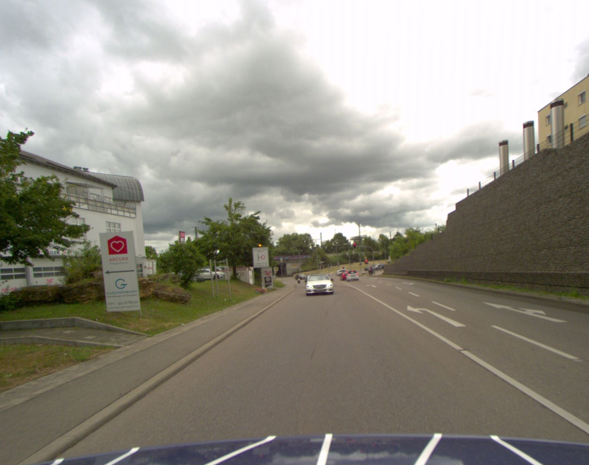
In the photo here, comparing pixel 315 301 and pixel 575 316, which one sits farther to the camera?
pixel 315 301

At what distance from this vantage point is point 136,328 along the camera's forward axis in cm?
954

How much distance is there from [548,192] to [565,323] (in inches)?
299

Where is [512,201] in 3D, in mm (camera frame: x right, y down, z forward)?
(11320, -1567, 15791)

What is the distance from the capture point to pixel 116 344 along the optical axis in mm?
7886

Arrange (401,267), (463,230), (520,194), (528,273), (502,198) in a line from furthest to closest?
1. (401,267)
2. (463,230)
3. (502,198)
4. (520,194)
5. (528,273)

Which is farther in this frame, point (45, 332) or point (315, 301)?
point (315, 301)

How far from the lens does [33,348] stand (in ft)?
24.7

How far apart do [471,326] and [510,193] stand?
1146 cm

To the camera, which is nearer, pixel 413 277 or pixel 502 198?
pixel 502 198

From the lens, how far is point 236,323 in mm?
10595

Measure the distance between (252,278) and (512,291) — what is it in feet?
97.4

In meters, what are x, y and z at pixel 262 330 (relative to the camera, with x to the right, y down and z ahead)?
(-0.89, 2.92, 9.41)

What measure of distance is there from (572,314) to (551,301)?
2.24 metres

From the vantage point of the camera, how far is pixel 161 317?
11.3 metres

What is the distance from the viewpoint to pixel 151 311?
11844mm

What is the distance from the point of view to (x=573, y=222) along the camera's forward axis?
10926mm

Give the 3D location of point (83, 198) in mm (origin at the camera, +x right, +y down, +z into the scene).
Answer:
(-21026, -3060, 36079)

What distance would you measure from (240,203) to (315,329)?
2621 cm

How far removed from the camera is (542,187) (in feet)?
43.3

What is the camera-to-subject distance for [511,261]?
49.5 feet

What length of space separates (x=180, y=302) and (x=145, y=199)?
127ft

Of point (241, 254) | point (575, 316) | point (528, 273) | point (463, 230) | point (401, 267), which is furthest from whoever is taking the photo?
point (401, 267)
